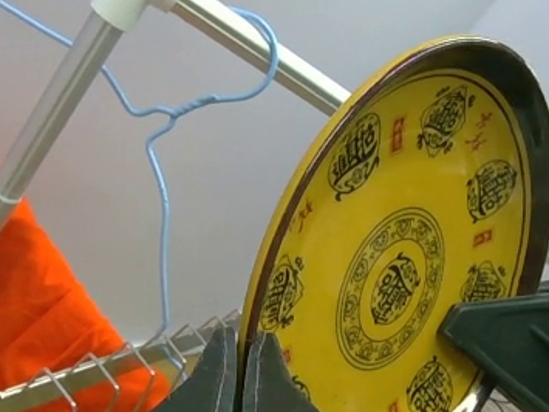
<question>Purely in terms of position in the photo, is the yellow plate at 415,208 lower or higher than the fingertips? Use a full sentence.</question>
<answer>In the photo, the yellow plate at 415,208 appears higher than the fingertips.</answer>
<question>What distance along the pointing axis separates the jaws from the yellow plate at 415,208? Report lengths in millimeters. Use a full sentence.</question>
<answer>Measured along the approach axis, the fingertips are short of the yellow plate at 415,208 by 58 mm.</answer>
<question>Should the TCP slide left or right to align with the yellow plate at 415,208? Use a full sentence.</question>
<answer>The side of the gripper that the yellow plate at 415,208 is on is the right.</answer>
